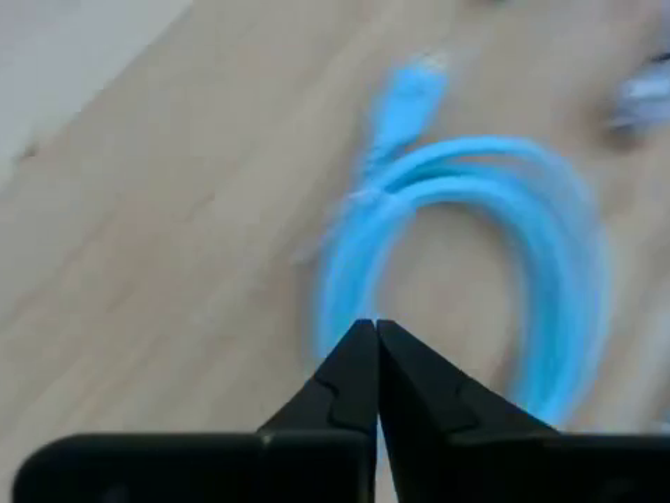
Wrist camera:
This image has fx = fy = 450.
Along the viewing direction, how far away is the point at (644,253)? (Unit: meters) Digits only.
0.226
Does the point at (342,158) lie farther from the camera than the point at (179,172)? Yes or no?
Yes
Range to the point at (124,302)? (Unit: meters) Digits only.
0.136
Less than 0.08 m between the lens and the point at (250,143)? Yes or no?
No
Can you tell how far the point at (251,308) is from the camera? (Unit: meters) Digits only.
0.151
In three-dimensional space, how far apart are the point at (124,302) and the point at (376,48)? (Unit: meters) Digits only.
0.125
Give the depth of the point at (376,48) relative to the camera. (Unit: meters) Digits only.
0.169
